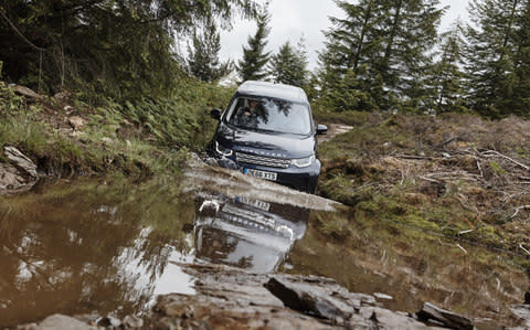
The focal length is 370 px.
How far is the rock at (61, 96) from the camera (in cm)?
752.9
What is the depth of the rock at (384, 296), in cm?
275.8
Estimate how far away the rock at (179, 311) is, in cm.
186.2
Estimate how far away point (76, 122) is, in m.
6.81
